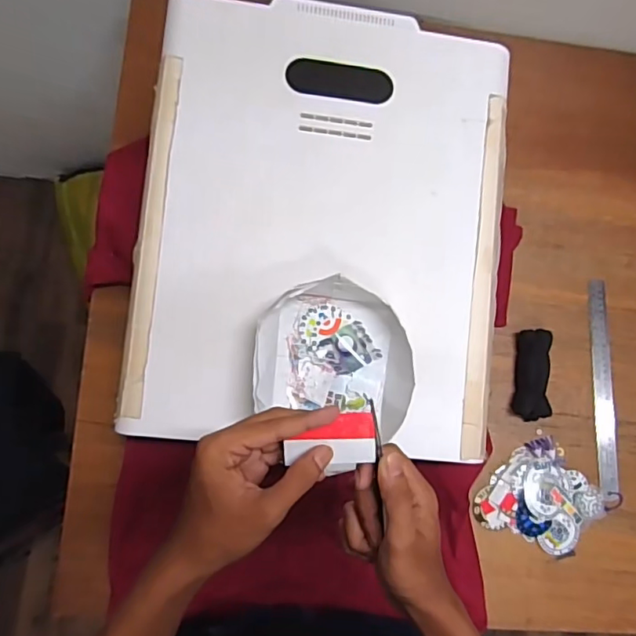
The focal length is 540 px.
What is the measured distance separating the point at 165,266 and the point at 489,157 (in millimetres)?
391

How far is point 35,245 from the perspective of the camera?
1618 mm

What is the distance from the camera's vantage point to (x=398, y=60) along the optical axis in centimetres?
66.5

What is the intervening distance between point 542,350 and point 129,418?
0.549 m

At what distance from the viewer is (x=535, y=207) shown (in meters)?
0.824

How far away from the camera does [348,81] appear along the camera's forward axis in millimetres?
660

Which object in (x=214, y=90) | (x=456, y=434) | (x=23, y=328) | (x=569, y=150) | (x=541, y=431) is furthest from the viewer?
(x=23, y=328)

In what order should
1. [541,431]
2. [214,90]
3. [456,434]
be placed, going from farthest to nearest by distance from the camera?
1. [541,431]
2. [214,90]
3. [456,434]

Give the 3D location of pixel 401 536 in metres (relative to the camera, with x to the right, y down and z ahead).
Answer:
(0.061, 0.159, 0.369)

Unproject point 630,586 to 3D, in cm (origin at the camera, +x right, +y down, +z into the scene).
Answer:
(45.1, 38.6, 69.9)

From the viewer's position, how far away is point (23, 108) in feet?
5.456

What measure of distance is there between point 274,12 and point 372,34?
0.377ft

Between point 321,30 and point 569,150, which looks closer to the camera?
point 321,30

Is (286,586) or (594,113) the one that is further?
(594,113)

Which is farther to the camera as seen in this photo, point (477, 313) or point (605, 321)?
point (605, 321)

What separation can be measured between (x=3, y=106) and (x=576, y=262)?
1.597 m

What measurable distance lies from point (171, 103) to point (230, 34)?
0.105m

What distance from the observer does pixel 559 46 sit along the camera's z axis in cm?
90.2

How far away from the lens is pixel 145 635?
0.352 m

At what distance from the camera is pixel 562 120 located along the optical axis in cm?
84.7

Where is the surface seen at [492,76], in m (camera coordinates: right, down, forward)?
(0.210, -0.282, 0.668)

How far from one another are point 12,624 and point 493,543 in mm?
1307

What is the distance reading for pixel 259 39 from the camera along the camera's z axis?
666 millimetres
